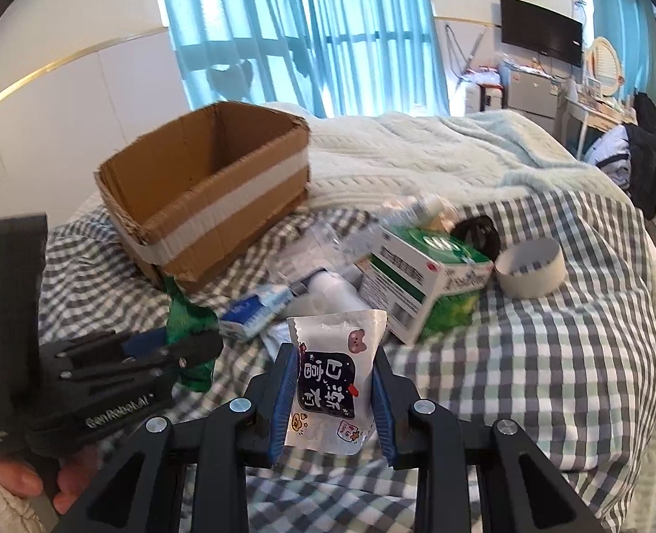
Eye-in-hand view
distance from camera to the green-and-white medicine carton located at (x=423, y=275)? Use inches.
Answer: 7.9 inches
What is the depth value of the white sachet located at (x=332, y=375)? Use inches.
Answer: 4.1 inches
Say the depth of point (x=368, y=337). Use inches.
Answer: 4.1 inches
Depth to point (x=280, y=143), please. Use inches.
Answer: 12.9 inches
Is the blue-and-white packet located at (x=254, y=311) less than 5.9 inches out from the lens? Write 1 for yes and 0 for no.
Answer: 0
Quick one: depth of point (x=229, y=79)? Use inches.
Answer: 43.0 inches
Which is farther out, point (x=310, y=438) or point (x=378, y=150)?
Answer: point (x=378, y=150)
Tell me if point (x=514, y=210) is farther away than point (x=384, y=101). Write 1 for yes and 0 for no.
Answer: 0
